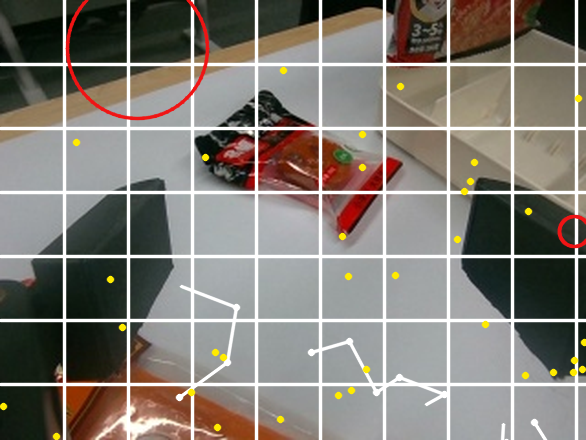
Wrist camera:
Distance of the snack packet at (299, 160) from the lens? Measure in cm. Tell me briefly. I'd estimate 32.4 cm.
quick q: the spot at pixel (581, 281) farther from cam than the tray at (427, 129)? no
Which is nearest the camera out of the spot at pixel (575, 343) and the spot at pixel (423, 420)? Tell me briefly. The nearer one is the spot at pixel (575, 343).
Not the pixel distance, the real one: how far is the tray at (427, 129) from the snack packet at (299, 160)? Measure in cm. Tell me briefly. 11.1 cm or so.
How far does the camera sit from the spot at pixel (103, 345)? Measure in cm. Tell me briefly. Approximately 7.2 cm.
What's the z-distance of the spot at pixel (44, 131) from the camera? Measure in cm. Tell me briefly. Maybe 36.1 cm.
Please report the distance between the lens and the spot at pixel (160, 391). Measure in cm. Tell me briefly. The camera is 20.9 cm from the spot at pixel (160, 391).
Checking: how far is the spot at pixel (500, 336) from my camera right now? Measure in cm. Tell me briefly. 25.7 cm, roughly.
